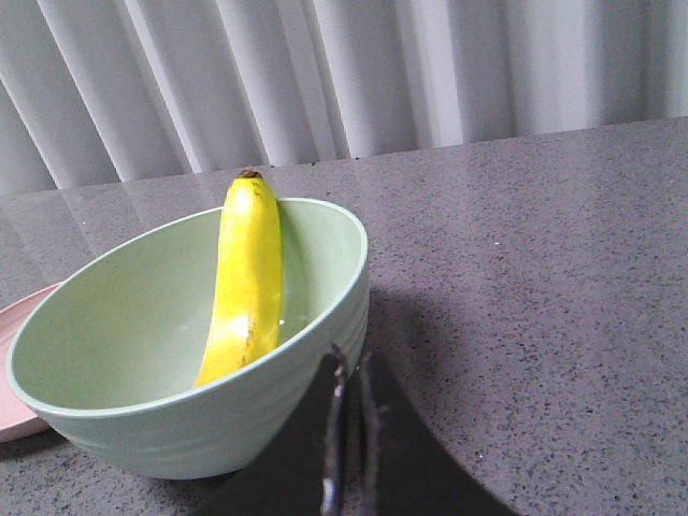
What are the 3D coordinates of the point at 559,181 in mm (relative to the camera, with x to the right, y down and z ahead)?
(204, -63, 512)

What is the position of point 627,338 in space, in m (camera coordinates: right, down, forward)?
(0.164, 0.054, 0.312)

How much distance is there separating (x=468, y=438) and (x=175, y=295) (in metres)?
0.225

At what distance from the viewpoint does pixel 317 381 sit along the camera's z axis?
0.320 feet

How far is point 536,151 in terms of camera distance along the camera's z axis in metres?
0.594

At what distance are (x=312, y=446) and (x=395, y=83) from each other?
63.7 centimetres

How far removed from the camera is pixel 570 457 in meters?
0.254

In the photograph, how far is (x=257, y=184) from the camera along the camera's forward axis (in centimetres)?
35.3

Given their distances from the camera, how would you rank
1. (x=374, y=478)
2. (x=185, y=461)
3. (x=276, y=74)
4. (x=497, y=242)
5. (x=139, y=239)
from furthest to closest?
(x=276, y=74) > (x=497, y=242) > (x=139, y=239) > (x=185, y=461) > (x=374, y=478)

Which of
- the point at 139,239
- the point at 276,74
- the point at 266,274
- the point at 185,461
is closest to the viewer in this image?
the point at 185,461

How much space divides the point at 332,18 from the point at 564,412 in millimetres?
527

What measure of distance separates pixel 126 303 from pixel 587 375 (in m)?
0.295

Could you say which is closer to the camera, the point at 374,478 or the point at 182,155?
the point at 374,478

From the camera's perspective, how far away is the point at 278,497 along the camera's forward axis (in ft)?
0.216

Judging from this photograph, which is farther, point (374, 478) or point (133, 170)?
point (133, 170)

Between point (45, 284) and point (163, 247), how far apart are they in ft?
0.985

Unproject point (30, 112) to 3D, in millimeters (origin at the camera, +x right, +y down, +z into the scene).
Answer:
(-504, -213, 843)

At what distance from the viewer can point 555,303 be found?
354 mm

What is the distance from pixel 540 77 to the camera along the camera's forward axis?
2.022 feet

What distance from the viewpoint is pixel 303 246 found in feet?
1.201

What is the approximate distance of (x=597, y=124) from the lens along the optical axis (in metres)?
0.619

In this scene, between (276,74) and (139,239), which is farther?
(276,74)

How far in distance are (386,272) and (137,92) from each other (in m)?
0.540
